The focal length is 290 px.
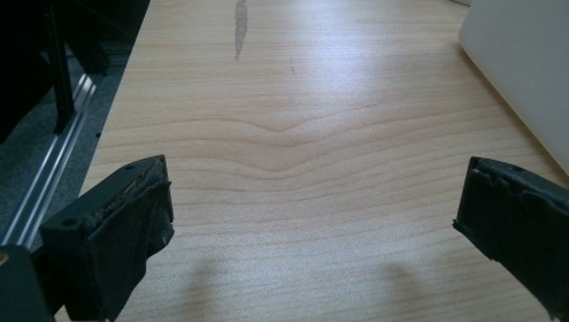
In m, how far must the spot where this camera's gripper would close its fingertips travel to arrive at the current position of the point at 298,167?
0.01

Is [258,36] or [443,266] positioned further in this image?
[258,36]

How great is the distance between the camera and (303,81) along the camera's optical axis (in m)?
0.16

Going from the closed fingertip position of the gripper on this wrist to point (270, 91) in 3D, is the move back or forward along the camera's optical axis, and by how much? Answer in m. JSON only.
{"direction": "forward", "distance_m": 0.041}

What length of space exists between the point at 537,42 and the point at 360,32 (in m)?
0.10

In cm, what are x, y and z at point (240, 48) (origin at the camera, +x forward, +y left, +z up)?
(17.7, 2.6, 6.8)

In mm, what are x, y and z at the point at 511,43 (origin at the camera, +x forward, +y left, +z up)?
(142, -113, 58)

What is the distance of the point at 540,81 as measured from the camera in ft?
0.43

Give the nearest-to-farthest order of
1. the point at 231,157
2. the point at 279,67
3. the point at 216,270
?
the point at 216,270 < the point at 231,157 < the point at 279,67

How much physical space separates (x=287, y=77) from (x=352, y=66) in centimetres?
4.0

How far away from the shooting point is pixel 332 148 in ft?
0.43

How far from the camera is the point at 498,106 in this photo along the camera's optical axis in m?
0.15

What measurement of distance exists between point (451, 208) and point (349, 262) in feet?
0.16

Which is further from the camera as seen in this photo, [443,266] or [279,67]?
[279,67]

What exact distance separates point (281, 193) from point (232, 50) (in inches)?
4.09

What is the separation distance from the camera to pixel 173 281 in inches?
3.72

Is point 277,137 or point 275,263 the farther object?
point 277,137

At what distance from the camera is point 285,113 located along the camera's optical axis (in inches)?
5.66

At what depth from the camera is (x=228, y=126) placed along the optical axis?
13.7 centimetres

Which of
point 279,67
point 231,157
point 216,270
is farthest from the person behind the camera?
point 279,67

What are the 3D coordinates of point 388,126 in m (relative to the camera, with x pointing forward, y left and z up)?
(0.141, -0.051, 0.016)

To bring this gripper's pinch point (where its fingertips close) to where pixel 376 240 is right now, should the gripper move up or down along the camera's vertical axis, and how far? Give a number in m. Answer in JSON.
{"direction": "down", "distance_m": 0.023}

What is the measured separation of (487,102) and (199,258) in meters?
0.16

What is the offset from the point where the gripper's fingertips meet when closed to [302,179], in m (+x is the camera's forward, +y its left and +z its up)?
(0.008, 0.003, -0.001)

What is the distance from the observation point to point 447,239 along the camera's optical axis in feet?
0.35

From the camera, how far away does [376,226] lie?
0.358 feet

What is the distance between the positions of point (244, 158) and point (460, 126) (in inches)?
4.23
